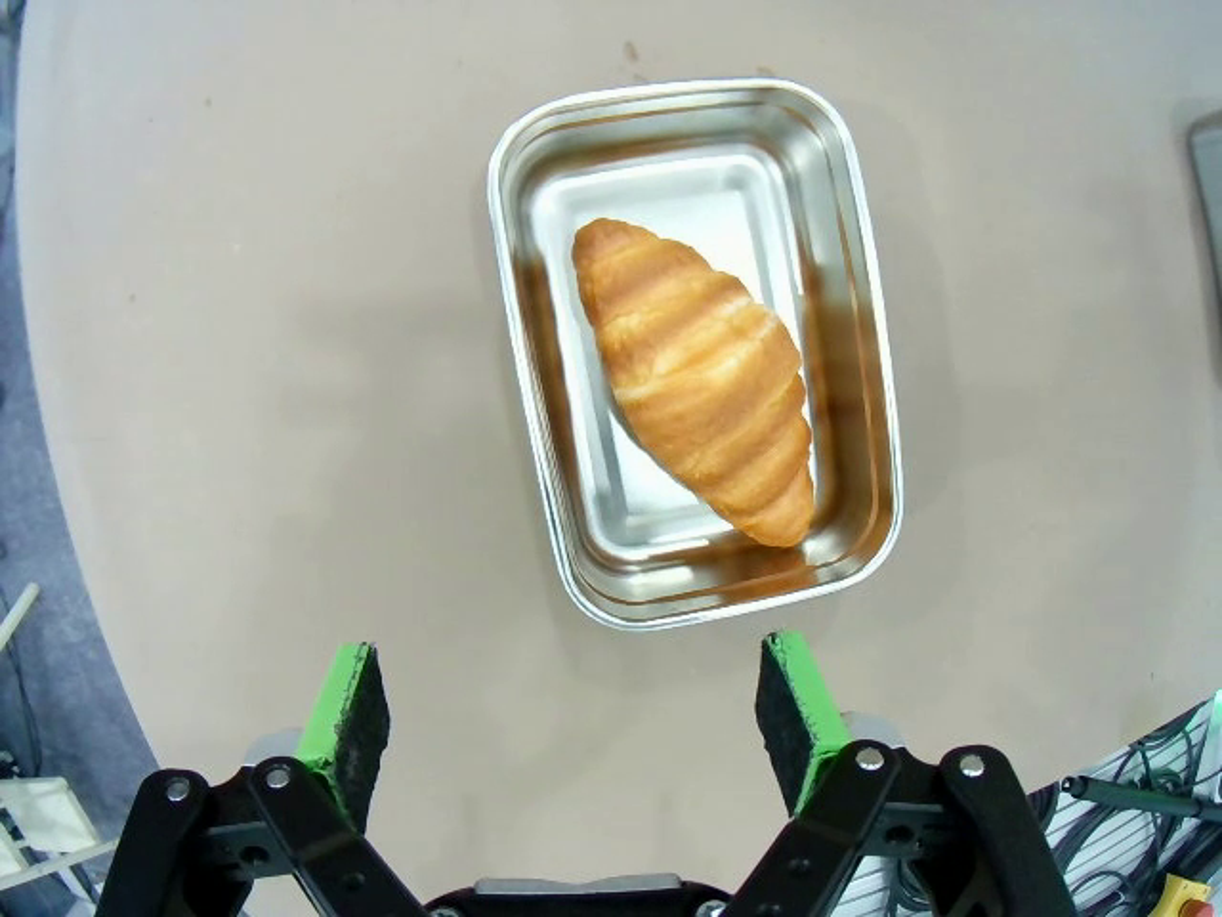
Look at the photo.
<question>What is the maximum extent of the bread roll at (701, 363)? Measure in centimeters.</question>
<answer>14.4 cm</answer>
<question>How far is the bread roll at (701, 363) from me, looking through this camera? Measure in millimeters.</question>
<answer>250 mm</answer>
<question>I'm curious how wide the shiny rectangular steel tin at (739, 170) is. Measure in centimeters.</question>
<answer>13.9 cm</answer>
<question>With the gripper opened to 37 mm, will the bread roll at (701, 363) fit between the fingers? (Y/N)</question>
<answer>N</answer>
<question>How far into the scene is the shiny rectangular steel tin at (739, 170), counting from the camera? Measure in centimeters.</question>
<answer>26.8 cm</answer>
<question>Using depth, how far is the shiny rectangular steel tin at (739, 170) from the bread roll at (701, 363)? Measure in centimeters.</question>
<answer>9.0 cm</answer>
